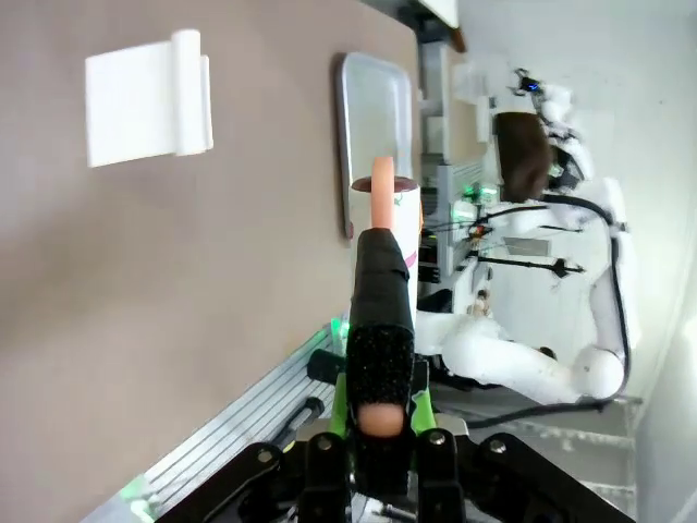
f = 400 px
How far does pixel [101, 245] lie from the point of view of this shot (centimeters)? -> Approx. 32 centimeters
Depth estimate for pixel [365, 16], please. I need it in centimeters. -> Approx. 68 centimeters
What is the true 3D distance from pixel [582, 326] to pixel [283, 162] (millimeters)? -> Approx. 3717 millimeters
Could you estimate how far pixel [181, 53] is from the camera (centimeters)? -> Approx. 27 centimeters
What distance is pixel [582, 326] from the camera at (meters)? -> Approx. 3.34 meters
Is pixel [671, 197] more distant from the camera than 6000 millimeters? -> No
